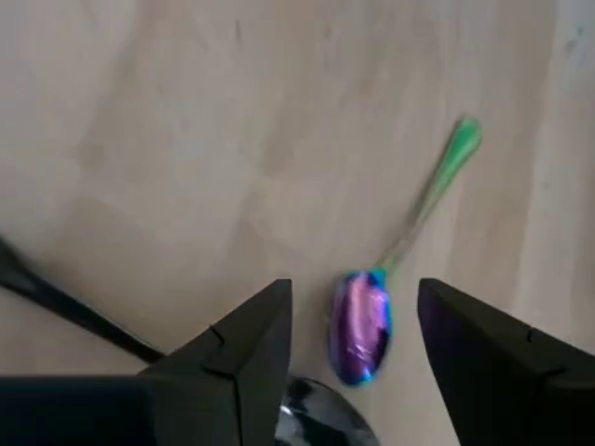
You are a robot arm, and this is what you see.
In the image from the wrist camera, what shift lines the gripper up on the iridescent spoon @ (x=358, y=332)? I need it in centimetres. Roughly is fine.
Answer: Slide 0 cm to the right and 2 cm down.
